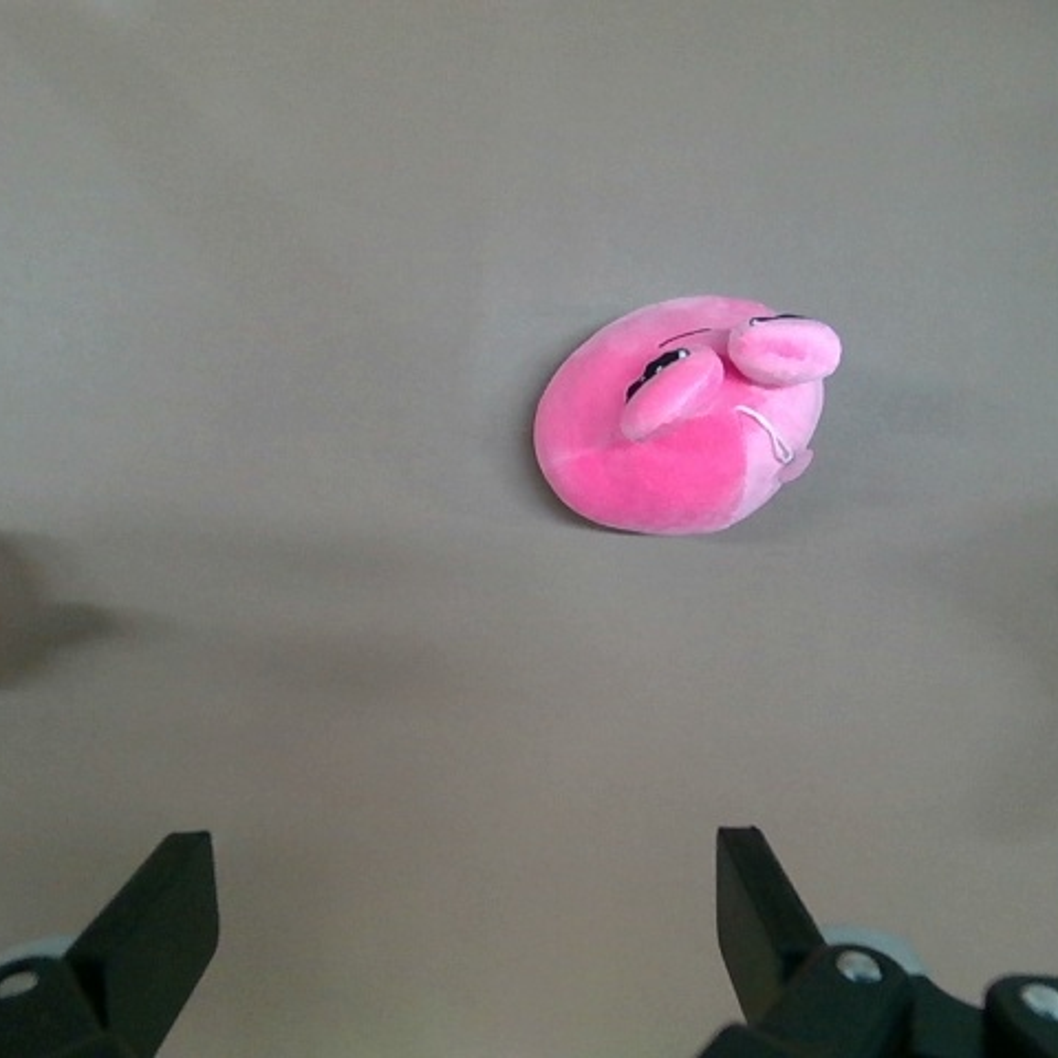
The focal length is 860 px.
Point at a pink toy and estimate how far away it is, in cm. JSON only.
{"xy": [682, 413], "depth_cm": 45.5}
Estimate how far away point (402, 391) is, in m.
0.63
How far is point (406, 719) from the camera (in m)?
0.66
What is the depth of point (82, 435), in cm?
63.1
